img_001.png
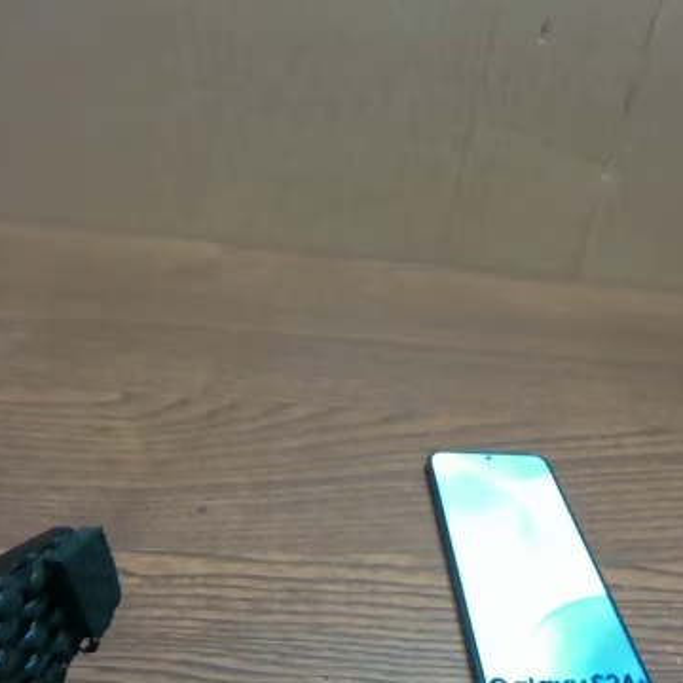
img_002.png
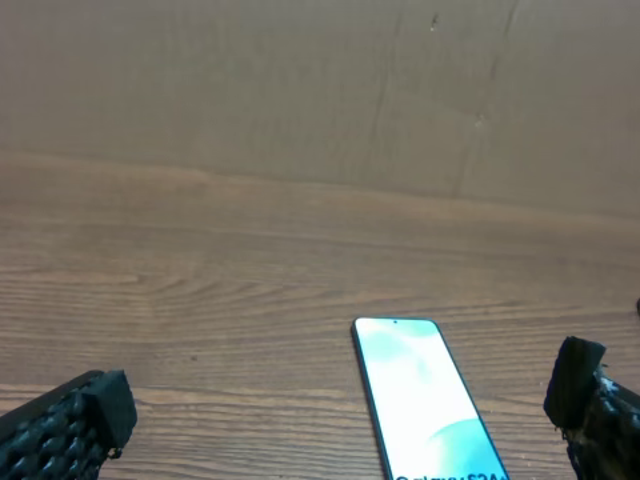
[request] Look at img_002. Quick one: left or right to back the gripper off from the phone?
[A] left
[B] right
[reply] [A]
